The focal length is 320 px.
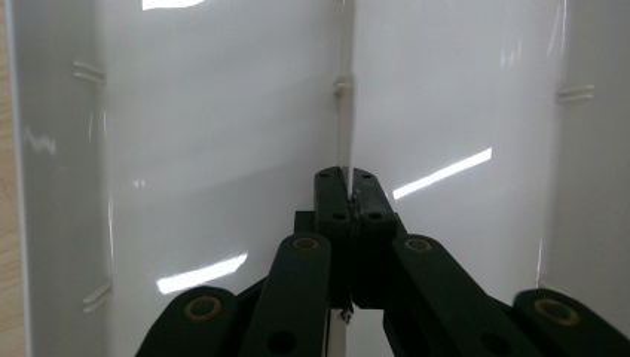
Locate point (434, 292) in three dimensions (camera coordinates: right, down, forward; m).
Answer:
(0.023, 0.021, 0.061)

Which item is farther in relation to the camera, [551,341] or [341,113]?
[341,113]

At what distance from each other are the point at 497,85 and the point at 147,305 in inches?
7.52

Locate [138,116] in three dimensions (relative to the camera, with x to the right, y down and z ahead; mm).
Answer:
(-76, -27, 138)

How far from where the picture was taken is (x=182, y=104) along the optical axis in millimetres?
139

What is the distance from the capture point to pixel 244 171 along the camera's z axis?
143 mm

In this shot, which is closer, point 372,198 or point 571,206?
point 372,198

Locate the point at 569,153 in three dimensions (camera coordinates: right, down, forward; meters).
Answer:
(0.128, -0.012, 0.160)

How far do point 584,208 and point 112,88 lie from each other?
0.227m

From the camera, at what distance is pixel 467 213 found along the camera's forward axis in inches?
6.38

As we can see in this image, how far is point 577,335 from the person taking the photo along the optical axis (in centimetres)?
5.3

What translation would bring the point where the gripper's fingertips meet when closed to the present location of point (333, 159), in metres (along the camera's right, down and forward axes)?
(-0.002, -0.015, 0.024)

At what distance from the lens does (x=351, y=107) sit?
0.439 feet

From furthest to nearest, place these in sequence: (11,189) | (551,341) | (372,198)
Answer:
1. (11,189)
2. (372,198)
3. (551,341)

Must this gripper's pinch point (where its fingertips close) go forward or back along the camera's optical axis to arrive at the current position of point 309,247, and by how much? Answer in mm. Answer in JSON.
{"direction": "back", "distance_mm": 37}

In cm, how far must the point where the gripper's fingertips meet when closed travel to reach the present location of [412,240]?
3.9

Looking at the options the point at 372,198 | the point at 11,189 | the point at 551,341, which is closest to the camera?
the point at 551,341

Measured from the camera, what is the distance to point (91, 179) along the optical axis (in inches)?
4.88

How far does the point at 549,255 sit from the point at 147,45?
8.65 inches

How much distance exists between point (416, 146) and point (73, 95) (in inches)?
5.55

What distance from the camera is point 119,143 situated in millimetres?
139

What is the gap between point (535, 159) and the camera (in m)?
0.162

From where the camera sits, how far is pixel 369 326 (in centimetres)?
15.6

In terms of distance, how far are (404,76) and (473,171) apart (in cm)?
5.9

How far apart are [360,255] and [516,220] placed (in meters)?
0.124

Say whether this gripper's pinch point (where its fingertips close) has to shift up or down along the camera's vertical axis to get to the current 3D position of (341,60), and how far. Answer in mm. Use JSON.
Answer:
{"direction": "up", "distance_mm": 59}
